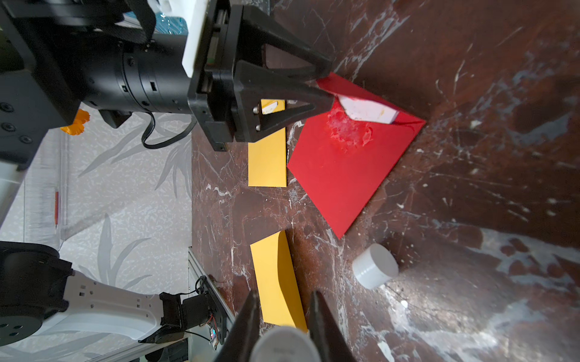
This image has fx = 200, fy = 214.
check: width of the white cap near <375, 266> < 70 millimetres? yes
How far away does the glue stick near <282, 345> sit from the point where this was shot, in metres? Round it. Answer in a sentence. Along the camera's viewing axis, the glue stick near <282, 345> is 0.06 metres out.
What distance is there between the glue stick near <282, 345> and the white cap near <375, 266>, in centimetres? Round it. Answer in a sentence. The vector from the glue stick near <282, 345> to the white cap near <375, 266> has a length of 10 centimetres.
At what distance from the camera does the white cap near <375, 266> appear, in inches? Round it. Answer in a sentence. The camera sees the white cap near <375, 266> at a depth of 6 inches.
